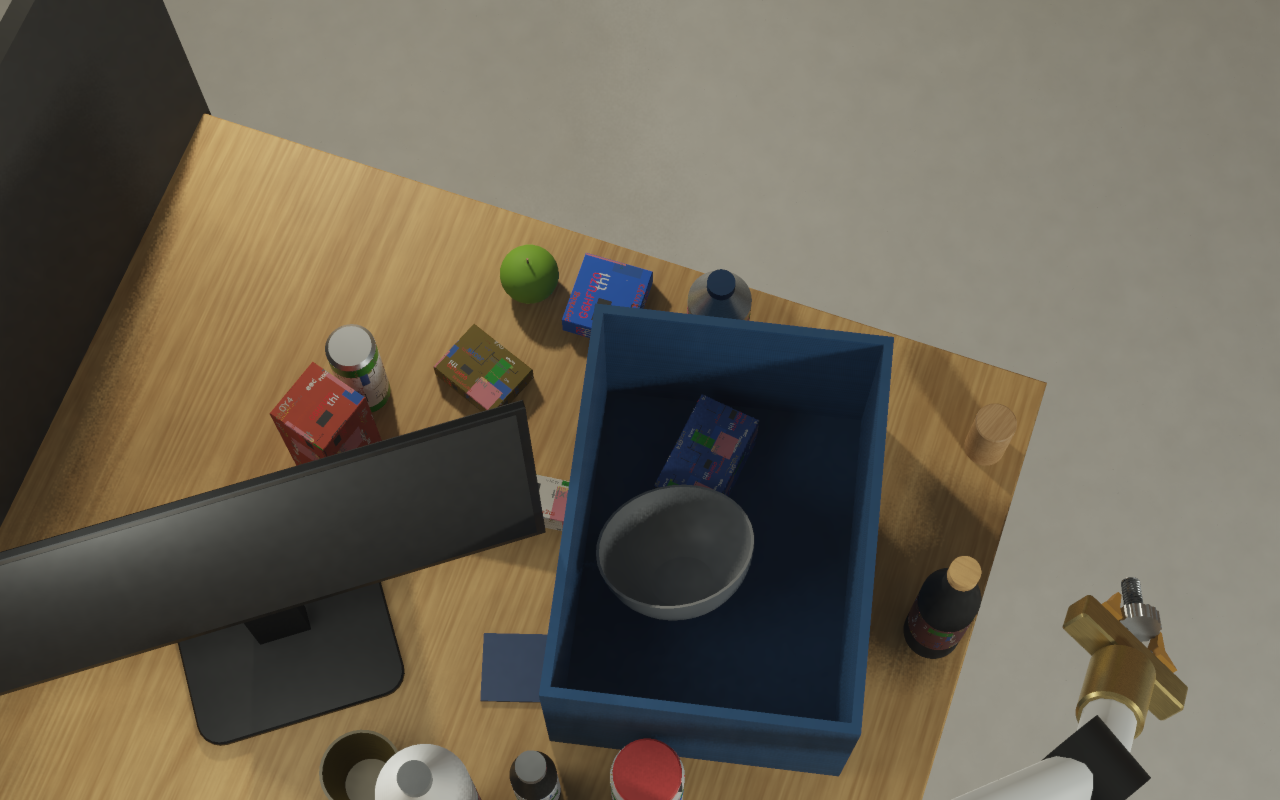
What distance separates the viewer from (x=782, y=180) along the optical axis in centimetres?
311.6

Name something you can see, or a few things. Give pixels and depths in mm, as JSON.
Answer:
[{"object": "tile", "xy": [512, 667], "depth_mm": 2038}, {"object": "box", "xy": [711, 448], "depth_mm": 2049}]

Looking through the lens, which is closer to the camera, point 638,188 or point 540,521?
point 540,521

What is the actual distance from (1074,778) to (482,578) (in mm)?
663

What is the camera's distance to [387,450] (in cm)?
161.6

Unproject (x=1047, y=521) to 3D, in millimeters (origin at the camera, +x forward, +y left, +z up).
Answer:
(2912, -609, -182)

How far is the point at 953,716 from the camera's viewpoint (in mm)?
2808

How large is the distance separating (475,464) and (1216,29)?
197.5cm

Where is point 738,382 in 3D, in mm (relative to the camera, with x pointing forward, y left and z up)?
(2076, -105, 19)

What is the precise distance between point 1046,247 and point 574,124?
2.555ft

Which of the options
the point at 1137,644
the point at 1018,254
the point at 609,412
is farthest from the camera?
the point at 1018,254

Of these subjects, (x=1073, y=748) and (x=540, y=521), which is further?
(x=540, y=521)

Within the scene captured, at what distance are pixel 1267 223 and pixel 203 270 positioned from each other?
173.4cm

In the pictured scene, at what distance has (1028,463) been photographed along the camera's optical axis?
9.661 feet

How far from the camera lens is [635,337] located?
1.995 meters

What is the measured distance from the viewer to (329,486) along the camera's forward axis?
1650 mm

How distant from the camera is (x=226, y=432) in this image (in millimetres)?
2136

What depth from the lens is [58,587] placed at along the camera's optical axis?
1.672 meters
